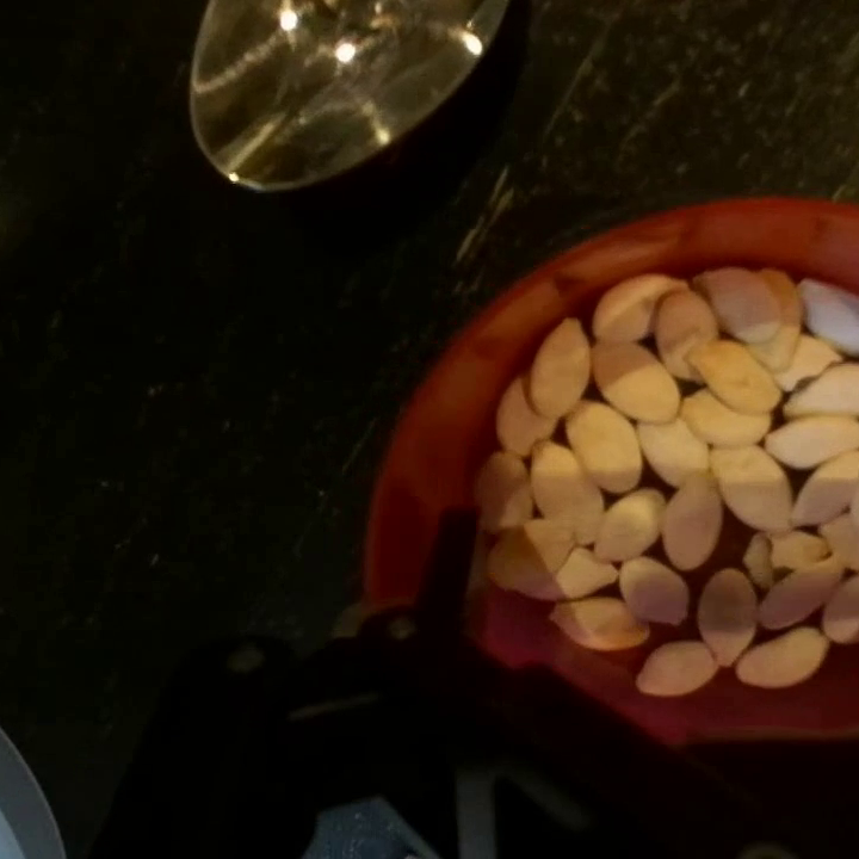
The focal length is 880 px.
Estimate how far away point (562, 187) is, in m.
0.164
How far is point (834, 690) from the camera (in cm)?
17.9
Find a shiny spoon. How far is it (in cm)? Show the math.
Pixel: (321, 73)
Opposite edges: (190, 95), (449, 95)
Apparent size = 449 - 190 = 259 px
Actual size ≈ 4.1 cm
Distance = focal length * actual size / apparent size = 880 * 4.1 / 259 = 13.9 cm
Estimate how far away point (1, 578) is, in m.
0.192
